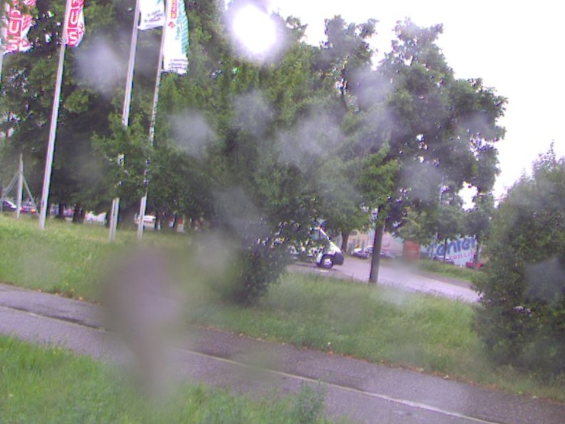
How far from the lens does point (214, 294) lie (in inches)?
607

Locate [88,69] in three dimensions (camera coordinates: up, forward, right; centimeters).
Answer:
(828, 4700, -1181)

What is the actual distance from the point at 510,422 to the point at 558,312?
2512mm

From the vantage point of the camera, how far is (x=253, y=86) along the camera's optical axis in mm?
11671

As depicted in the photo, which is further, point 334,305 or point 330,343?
point 334,305

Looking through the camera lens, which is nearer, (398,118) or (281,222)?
(281,222)

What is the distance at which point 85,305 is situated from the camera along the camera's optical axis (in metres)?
12.4

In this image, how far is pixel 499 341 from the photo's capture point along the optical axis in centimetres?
999

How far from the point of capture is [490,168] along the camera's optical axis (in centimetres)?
2004

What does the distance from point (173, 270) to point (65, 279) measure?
4.26 meters

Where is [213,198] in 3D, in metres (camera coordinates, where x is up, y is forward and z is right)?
(0.22, 13.15, -1.19)

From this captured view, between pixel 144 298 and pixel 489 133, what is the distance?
10360 millimetres

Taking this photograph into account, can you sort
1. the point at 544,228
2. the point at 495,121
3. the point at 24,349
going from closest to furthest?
1. the point at 24,349
2. the point at 544,228
3. the point at 495,121

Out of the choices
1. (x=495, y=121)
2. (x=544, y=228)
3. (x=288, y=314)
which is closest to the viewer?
(x=544, y=228)

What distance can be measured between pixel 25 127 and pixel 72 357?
4742 cm

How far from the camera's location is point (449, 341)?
38.8ft

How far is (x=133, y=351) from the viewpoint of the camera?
8666 millimetres

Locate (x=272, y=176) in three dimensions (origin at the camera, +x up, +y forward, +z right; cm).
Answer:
(56, 1290, -17)

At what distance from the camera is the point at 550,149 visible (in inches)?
414

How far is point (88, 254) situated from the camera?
738 inches

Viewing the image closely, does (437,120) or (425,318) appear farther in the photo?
(437,120)

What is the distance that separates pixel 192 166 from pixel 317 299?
177 inches

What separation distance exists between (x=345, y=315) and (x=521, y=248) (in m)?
4.49
